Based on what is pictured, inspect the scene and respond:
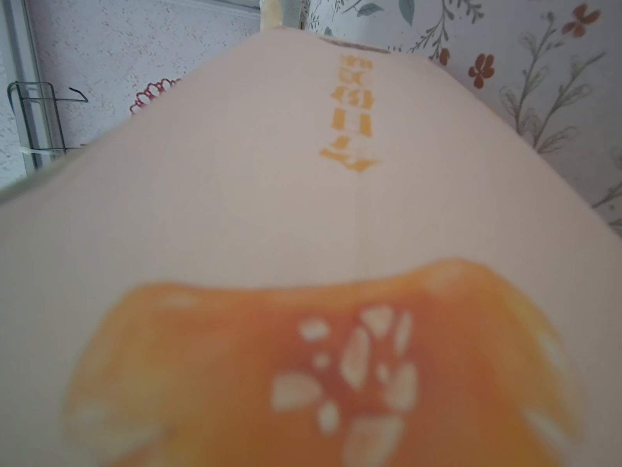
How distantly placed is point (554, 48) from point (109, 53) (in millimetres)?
607

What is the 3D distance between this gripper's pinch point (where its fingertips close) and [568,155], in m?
0.15

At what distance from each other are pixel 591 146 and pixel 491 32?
8.1cm

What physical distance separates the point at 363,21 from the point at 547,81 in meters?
0.18

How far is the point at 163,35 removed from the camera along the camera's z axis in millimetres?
489

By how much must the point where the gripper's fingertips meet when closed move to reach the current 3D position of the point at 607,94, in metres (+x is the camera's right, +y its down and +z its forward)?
(0.126, -0.106, 0.010)

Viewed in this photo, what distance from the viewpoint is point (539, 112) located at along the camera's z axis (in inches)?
5.05

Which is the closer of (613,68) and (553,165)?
(613,68)

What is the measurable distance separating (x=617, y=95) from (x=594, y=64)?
17mm

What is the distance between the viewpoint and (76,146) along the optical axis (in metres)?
0.44

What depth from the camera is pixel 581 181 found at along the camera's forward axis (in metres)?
0.12

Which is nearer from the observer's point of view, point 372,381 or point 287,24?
point 372,381

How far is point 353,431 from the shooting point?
4.7cm

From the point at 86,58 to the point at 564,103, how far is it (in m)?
0.63

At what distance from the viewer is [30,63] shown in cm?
39.7

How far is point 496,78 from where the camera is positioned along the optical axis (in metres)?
0.14

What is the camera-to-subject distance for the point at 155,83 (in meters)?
0.49

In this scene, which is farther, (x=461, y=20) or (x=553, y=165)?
(x=461, y=20)

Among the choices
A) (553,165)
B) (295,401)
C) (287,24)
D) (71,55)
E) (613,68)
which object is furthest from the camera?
(71,55)

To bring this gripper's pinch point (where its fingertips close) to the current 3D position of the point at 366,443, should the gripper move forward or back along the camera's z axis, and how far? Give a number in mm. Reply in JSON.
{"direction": "back", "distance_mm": 33}

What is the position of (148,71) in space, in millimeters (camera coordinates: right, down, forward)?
(-292, -273, 480)

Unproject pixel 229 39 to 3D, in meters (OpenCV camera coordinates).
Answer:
(-0.165, -0.371, 0.534)

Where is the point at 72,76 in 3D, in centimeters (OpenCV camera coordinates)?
(-38.5, -23.8, 43.8)

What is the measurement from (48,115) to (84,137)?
0.05 meters

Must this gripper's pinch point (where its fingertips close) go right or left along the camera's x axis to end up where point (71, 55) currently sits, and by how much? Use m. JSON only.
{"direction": "left", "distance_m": 0.390}

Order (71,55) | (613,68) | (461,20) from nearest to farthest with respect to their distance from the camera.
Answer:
1. (613,68)
2. (461,20)
3. (71,55)

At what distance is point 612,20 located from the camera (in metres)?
0.10
